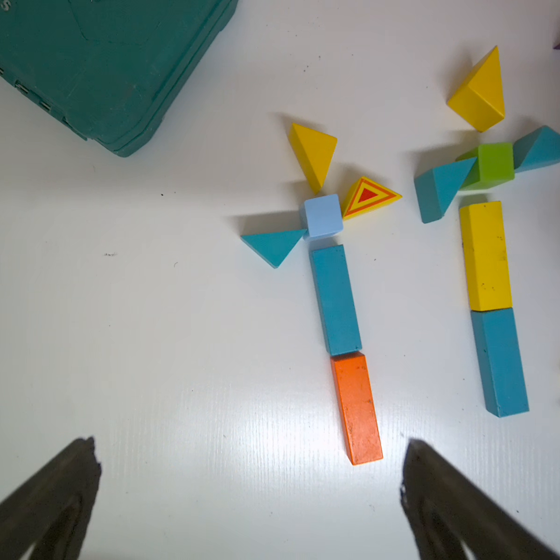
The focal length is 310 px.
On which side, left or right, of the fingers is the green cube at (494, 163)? right
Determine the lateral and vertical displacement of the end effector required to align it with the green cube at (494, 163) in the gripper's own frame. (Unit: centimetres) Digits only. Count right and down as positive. [20.7, -5.1]
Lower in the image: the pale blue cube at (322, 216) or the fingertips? the fingertips
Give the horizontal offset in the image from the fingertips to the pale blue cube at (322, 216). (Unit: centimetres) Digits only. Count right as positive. 6.1
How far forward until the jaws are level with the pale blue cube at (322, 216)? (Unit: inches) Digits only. 7.7
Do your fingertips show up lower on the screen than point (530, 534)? no
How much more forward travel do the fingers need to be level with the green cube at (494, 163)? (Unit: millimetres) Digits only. 215
